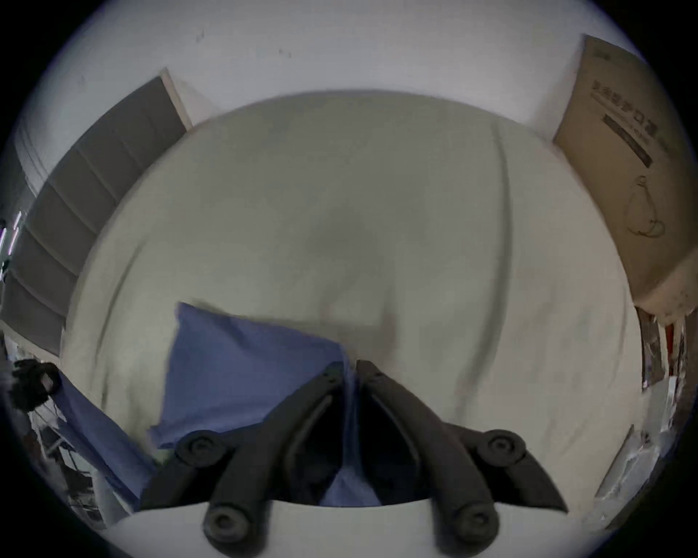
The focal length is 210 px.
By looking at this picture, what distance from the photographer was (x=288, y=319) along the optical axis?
0.172 metres

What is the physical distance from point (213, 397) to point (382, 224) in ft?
0.776

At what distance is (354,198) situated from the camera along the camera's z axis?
228 mm

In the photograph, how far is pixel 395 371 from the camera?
0.478 feet

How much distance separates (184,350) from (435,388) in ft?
0.782

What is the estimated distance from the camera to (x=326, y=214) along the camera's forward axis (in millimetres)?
220

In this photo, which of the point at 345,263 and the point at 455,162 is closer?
the point at 345,263

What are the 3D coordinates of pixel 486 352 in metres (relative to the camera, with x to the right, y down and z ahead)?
(0.116, 0.061, 0.142)

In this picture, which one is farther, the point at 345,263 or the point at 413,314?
the point at 345,263

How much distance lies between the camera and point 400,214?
21.1 cm

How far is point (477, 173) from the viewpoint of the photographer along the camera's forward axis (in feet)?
0.795

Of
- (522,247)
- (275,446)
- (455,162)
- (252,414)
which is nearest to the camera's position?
(275,446)

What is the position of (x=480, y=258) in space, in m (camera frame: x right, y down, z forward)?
(0.132, -0.021, 0.181)

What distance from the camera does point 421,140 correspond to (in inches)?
11.27

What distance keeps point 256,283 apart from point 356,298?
0.099m

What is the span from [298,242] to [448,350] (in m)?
0.173

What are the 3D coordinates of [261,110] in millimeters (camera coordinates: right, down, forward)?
(-279, -535, 473)

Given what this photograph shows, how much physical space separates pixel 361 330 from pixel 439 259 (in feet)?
0.325

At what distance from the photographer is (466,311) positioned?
0.160 meters

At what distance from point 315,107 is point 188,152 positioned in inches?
15.91

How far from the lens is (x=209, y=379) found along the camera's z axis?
0.491ft

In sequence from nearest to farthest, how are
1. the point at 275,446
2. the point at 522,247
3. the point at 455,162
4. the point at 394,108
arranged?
1. the point at 275,446
2. the point at 522,247
3. the point at 455,162
4. the point at 394,108

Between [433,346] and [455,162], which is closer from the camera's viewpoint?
[433,346]
